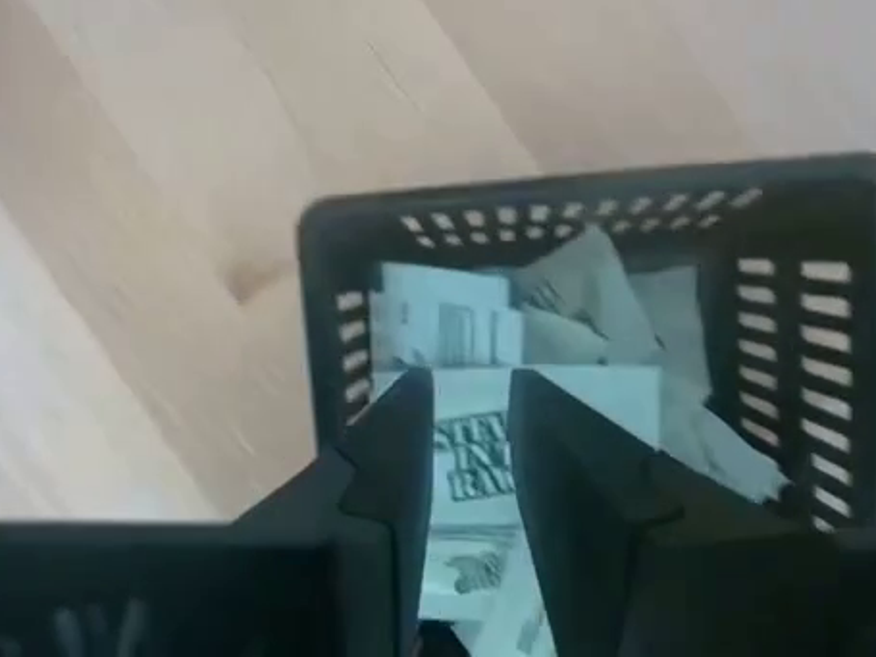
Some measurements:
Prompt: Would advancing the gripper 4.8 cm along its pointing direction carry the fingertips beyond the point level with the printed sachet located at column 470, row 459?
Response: Yes.

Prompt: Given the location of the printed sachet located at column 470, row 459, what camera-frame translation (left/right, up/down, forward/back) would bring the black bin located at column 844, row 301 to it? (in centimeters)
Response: 7.3 left, then 3.4 down, then 1.4 forward

